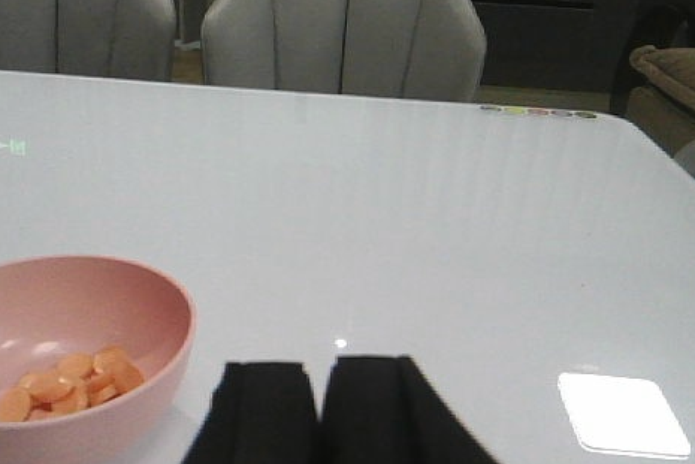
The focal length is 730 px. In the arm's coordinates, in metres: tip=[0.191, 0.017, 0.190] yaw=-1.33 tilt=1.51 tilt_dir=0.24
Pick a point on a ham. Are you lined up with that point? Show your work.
Ham: pixel (69, 385)
Going straight down, the gripper lands at: (320, 415)
Error right in the image ≈ -0.117 m
Error up in the image ≈ 0.203 m
Image right, in the arm's axes = (cos(yaw), sin(yaw)) = (cos(-1.33), sin(-1.33)) = (0.238, -0.971)
Image up, in the arm's axes = (-sin(yaw), cos(yaw)) = (0.971, 0.238)
Move = error right × image right + error up × image up = -0.117 × (0.238, -0.971) + 0.203 × (0.971, 0.238) = (0.169, 0.162) m
New position = tip + move = (0.191, 0.017) + (0.169, 0.162) = (0.360, 0.179) m
Length of the move = √(0.169² + 0.162²) = 0.234 m
Lined up (within 0.02 m)? 0.234 ≥ 0.02, so no
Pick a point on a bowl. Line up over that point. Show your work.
Bowl: pixel (39, 367)
Going straight down, the gripper lands at: (320, 415)
Error right in the image ≈ -0.138 m
Error up in the image ≈ 0.222 m
Image right, in the arm's axes = (cos(yaw), sin(yaw)) = (cos(-1.33), sin(-1.33)) = (0.238, -0.971)
Image up, in the arm's axes = (-sin(yaw), cos(yaw)) = (0.971, 0.238)
Move = error right × image right + error up × image up = -0.138 × (0.238, -0.971) + 0.222 × (0.971, 0.238) = (0.183, 0.187) m
New position = tip + move = (0.191, 0.017) + (0.183, 0.187) = (0.374, 0.204) m
Length of the move = √(0.183² + 0.187²) = 0.262 m
Lined up to begin with (within 0.02 m)? 0.262 ≥ 0.02, so no
